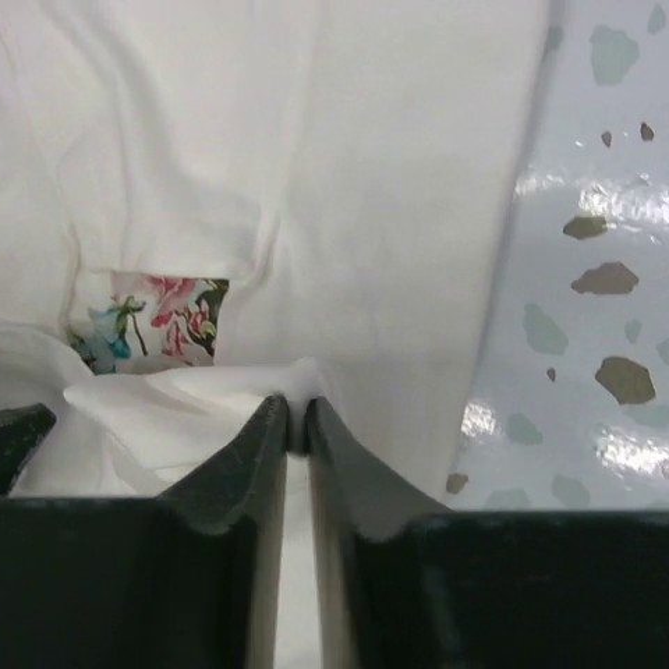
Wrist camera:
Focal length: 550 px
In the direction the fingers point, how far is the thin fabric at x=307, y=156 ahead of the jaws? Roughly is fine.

5in

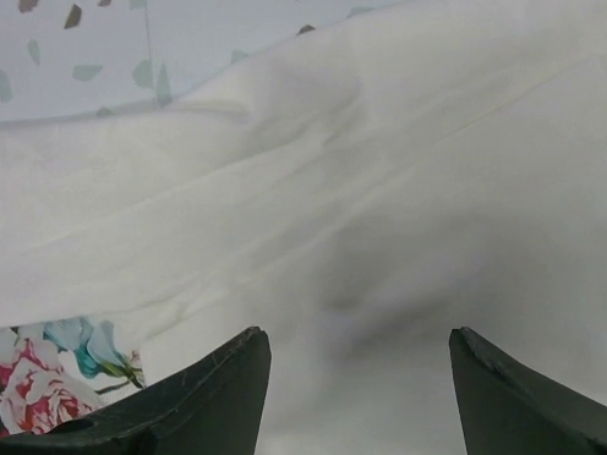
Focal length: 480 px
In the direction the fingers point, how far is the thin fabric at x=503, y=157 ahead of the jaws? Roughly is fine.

2in

